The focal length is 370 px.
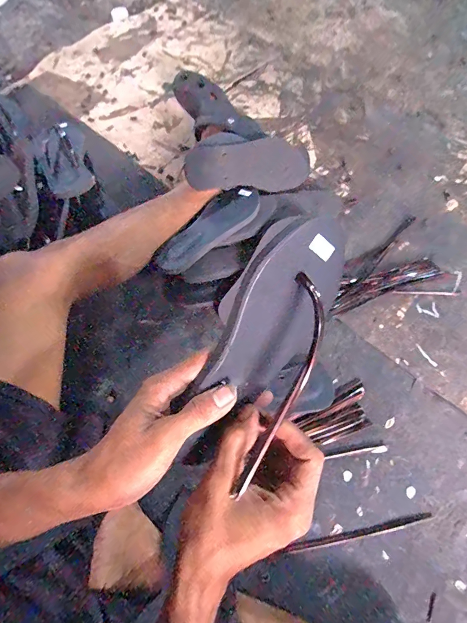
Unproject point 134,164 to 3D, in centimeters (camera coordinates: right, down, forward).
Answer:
(-20.1, -29.8, 75.2)

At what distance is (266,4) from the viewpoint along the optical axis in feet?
3.065

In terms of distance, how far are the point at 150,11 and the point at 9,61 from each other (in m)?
0.373

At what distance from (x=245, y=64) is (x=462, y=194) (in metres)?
0.560

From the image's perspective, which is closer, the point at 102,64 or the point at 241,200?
the point at 241,200

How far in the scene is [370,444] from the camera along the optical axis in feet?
1.717

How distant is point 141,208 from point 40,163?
0.175 m

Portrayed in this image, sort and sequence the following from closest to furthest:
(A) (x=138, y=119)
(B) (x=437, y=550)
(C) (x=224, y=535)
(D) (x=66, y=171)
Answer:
(C) (x=224, y=535), (B) (x=437, y=550), (D) (x=66, y=171), (A) (x=138, y=119)

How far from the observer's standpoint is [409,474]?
508mm

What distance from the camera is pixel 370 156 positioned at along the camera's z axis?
753 millimetres

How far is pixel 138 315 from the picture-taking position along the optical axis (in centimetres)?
56.1

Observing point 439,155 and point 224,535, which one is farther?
point 439,155

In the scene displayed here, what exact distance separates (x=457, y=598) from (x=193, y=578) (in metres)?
0.397

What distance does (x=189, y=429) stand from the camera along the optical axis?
0.271 metres

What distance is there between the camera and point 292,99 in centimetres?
82.8

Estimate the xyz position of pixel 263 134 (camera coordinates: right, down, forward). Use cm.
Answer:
(5.4, -32.5, 67.7)

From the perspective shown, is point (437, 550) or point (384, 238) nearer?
point (437, 550)

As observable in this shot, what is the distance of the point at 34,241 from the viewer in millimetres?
573

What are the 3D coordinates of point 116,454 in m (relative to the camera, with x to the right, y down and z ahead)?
(-0.082, 0.100, 0.260)

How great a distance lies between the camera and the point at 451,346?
0.594 meters

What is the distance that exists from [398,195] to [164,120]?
0.522 meters

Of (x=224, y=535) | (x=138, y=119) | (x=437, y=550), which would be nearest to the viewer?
(x=224, y=535)

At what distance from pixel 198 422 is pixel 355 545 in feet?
1.156
